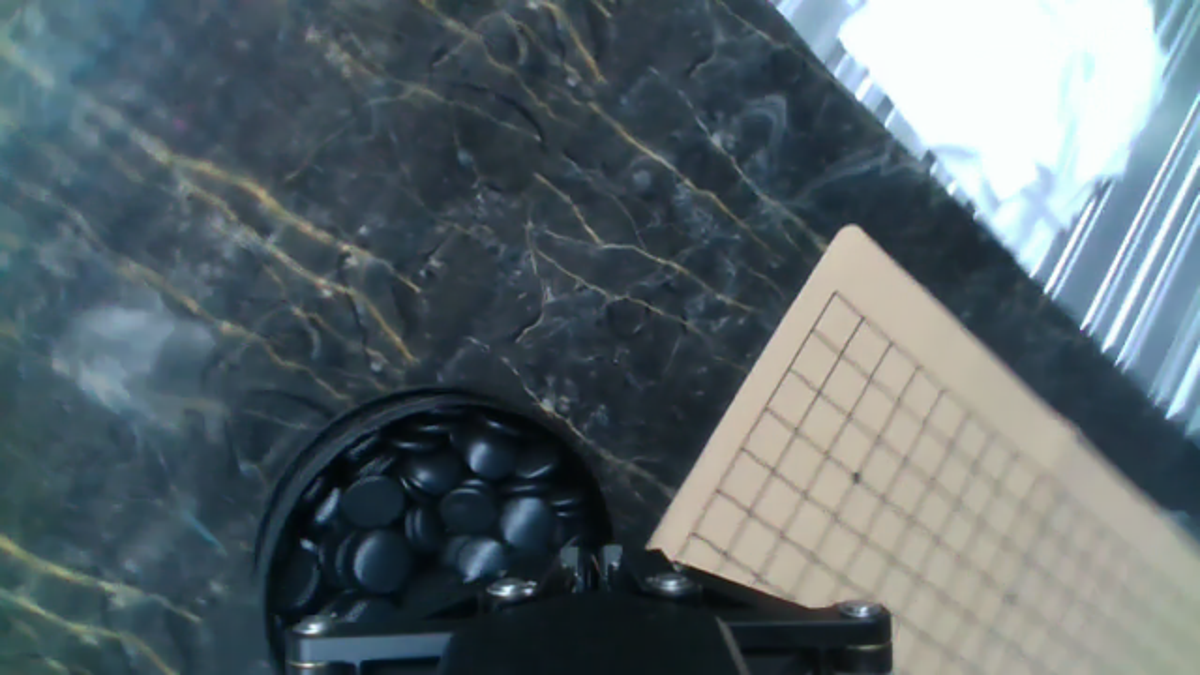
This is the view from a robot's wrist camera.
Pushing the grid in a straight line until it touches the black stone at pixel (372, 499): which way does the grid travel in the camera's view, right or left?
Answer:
left
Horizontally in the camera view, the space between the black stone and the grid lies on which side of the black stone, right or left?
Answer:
right
